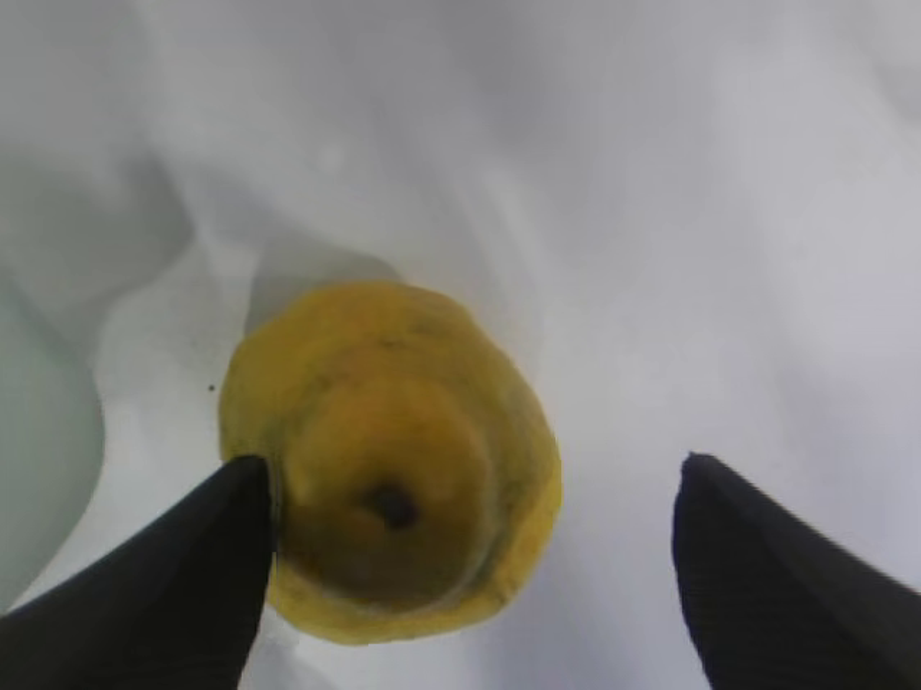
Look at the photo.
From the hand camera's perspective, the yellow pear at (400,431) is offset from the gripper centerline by 1 inch up.
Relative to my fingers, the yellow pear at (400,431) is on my left.
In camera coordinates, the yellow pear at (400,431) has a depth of 4 inches.
